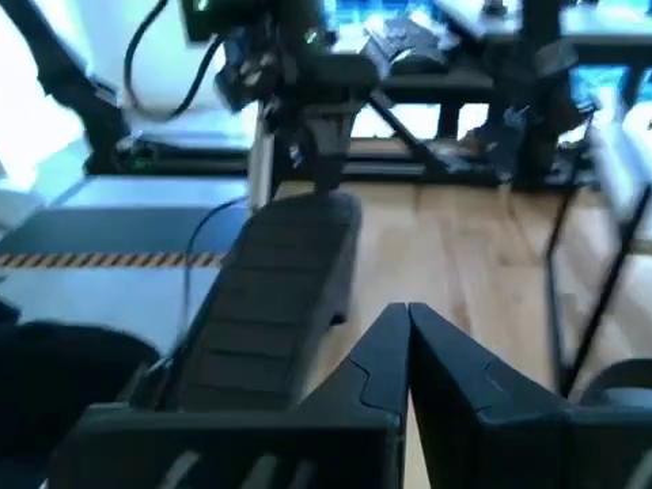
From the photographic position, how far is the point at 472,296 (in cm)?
41.5

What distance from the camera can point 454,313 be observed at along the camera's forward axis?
1.300 feet

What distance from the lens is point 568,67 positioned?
1.628 ft

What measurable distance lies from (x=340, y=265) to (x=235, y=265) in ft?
0.27

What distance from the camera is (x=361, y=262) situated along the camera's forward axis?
467 mm

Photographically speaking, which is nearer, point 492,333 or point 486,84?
point 492,333

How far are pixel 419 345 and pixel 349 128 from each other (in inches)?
12.59

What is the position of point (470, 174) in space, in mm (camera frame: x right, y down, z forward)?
(199, -96, 590)

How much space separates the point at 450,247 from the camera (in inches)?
19.03

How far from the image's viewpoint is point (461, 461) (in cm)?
6.2

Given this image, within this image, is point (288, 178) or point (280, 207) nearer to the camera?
point (280, 207)

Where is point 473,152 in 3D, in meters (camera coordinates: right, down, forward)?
(0.216, -0.134, 0.630)

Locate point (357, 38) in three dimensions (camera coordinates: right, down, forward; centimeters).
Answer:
(2.7, -17.0, 36.4)

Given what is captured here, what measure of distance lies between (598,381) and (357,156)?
1.444 ft

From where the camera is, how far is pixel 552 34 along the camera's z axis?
47.9 cm

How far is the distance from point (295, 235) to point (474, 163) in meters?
0.34

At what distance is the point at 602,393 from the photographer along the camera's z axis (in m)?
0.27

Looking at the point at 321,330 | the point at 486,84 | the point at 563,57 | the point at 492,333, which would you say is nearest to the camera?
the point at 321,330

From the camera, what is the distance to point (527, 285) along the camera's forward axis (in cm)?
42.4

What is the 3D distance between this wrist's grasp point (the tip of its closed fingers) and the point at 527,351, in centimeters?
29.7

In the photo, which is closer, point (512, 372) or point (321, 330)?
point (512, 372)

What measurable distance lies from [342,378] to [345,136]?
33.9cm

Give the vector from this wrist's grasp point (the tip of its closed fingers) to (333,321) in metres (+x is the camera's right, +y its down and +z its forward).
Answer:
(-0.013, 0.049, 0.284)

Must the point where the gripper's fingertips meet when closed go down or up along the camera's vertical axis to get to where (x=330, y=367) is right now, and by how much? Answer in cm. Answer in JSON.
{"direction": "down", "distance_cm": 7.9}

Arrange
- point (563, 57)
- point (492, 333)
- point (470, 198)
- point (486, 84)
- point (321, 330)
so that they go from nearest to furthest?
point (321, 330) < point (492, 333) < point (563, 57) < point (470, 198) < point (486, 84)

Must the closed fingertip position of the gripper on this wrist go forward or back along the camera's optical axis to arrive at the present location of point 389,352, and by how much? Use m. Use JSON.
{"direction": "back", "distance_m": 0.033}

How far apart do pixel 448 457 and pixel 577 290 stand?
415 millimetres
